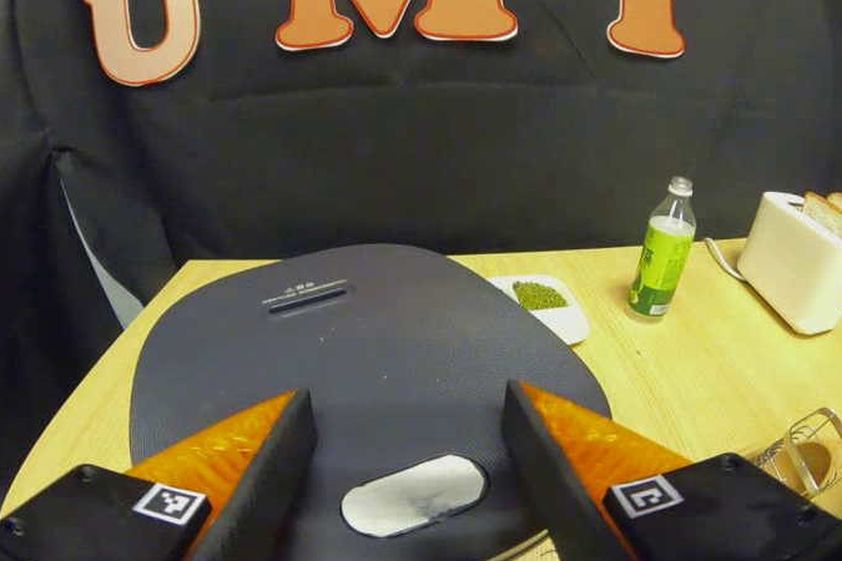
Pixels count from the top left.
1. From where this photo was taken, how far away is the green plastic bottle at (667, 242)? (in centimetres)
37.5
